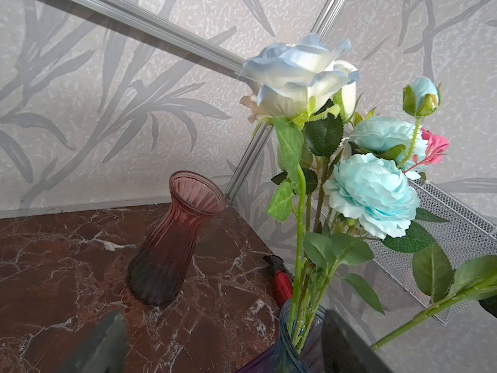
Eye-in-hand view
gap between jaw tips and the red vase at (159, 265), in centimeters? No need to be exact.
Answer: 40
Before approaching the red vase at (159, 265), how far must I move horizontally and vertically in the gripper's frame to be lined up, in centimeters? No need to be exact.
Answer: left by 10, down by 26
